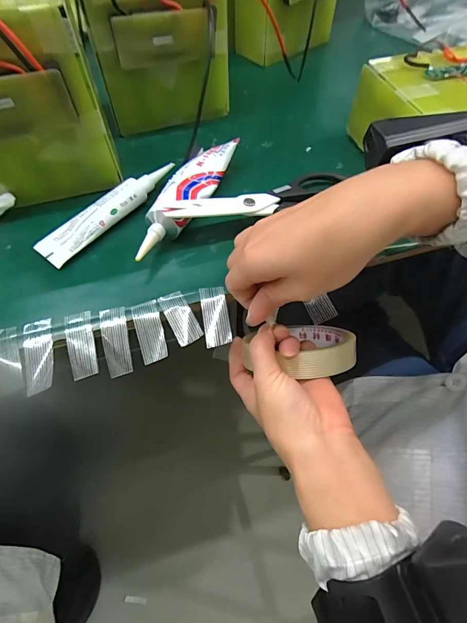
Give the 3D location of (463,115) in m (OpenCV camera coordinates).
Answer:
(0.148, -0.127, 0.221)

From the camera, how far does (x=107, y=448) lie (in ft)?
2.721

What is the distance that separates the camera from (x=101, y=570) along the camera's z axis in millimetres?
750

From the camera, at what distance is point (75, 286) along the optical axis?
283 millimetres

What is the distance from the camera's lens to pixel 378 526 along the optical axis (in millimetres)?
180

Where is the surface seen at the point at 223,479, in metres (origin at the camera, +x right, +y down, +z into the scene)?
(-0.026, 0.443, 0.863)

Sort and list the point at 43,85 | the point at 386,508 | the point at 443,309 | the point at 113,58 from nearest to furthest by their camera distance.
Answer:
the point at 386,508 → the point at 43,85 → the point at 113,58 → the point at 443,309

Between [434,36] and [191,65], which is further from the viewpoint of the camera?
[434,36]

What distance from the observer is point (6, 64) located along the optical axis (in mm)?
248

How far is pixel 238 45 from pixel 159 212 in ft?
1.306

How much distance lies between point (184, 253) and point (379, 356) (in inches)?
12.51

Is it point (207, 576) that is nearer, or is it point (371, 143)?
point (371, 143)

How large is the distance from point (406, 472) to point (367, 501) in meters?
0.186

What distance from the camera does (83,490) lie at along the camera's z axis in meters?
0.796

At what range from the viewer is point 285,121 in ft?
1.389

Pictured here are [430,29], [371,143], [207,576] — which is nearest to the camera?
[371,143]

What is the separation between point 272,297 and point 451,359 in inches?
13.61

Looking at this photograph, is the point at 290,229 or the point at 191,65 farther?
the point at 191,65

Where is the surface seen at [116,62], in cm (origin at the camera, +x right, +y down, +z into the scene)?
(-11.7, -24.9, 34.3)

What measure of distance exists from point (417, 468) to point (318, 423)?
0.205 meters

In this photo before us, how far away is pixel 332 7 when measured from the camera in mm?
544

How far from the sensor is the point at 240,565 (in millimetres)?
770

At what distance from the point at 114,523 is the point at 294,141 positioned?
2.947ft
